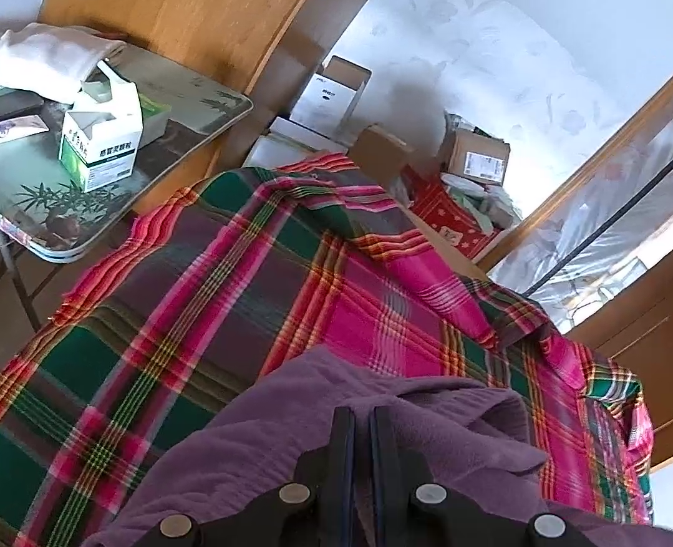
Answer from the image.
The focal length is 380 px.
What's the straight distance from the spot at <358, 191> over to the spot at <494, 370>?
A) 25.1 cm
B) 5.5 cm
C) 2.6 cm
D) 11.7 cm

A

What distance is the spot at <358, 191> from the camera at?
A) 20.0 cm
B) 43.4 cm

B

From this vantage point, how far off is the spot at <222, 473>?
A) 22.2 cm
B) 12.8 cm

B

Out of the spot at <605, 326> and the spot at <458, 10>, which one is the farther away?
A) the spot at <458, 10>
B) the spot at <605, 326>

B

